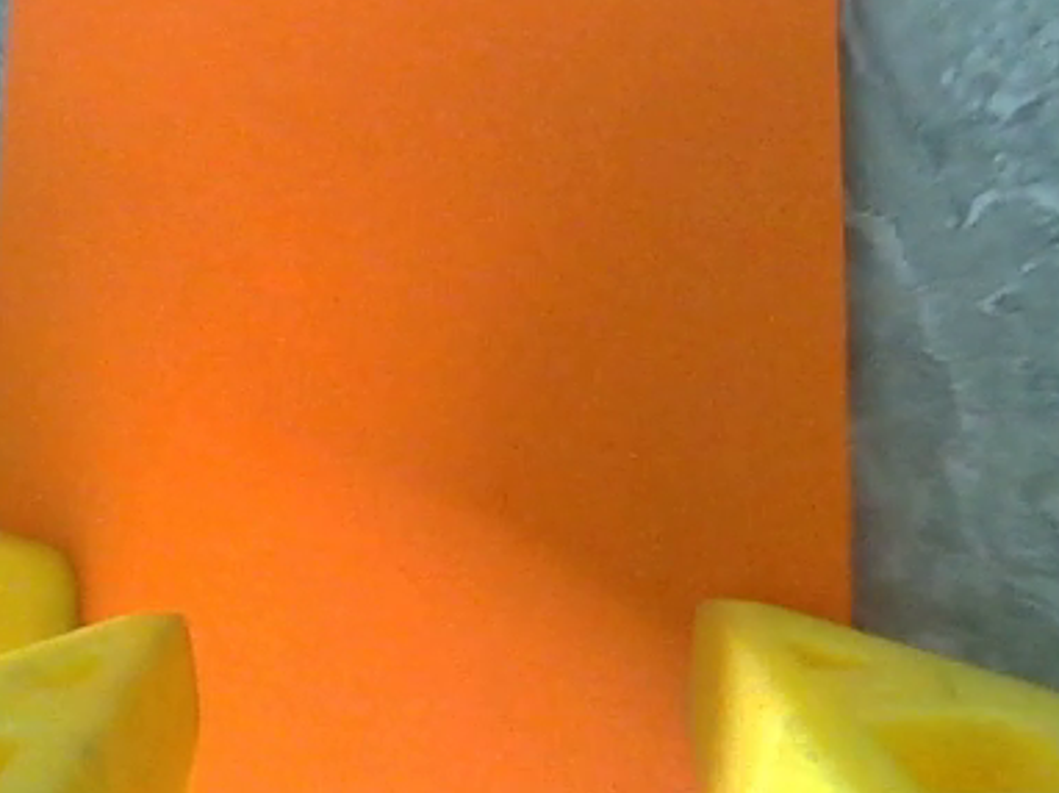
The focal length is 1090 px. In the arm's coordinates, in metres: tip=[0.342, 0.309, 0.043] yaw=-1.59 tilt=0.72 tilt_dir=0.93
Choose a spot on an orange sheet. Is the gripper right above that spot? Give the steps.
Orange sheet: pixel (414, 345)
Where the gripper would land: (545, 599)
Offset right in the picture: about -0.015 m
Offset up in the picture: about 0.024 m
Picture right, in the arm's axes = (cos(yaw), sin(yaw)) = (cos(-1.59), sin(-1.59)) = (-0.019, -1.000)
Picture up, in the arm's axes = (-sin(yaw), cos(yaw)) = (1.000, -0.019)
Move = offset right * picture right + offset up * picture up = -0.015 * (-0.019, -1.000) + 0.024 * (1.000, -0.019) = (0.024, 0.015) m
Target = tip + move = (0.342, 0.309) + (0.024, 0.015) = (0.366, 0.324) m
Distance to move = sqrt(0.024^2 + 0.015^2) = 0.028 m
Lined up (within 0.02 m)? 0.028 >= 0.02, so no
